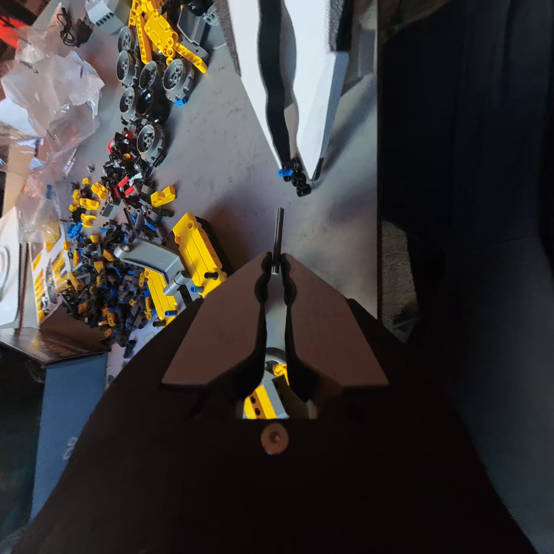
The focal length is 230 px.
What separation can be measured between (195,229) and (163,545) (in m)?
0.164

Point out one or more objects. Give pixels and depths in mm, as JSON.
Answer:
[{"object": "grey table", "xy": [329, 228], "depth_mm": 160}, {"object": "box", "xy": [60, 404], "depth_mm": 235}, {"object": "thin dark axle rod", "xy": [278, 230], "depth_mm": 146}]

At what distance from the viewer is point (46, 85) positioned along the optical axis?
1.033 ft

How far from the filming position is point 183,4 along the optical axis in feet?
0.722

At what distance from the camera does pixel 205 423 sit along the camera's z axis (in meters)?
0.053

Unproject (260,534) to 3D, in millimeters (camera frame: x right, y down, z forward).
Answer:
(-3, 42, 38)

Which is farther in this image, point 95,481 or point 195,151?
point 195,151

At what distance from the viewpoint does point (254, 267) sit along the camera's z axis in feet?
0.377

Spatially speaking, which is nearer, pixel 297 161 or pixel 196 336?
pixel 196 336

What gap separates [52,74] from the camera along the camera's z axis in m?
0.320

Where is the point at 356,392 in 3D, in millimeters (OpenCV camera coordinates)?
(21, 31, 63)

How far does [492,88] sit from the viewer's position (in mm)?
182

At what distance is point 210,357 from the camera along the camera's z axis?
0.071m

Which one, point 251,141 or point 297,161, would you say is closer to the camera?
point 297,161

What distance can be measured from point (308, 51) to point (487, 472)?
0.956 ft

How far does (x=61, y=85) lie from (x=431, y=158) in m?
0.490

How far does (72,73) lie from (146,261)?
377mm

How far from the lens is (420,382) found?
6.5 cm
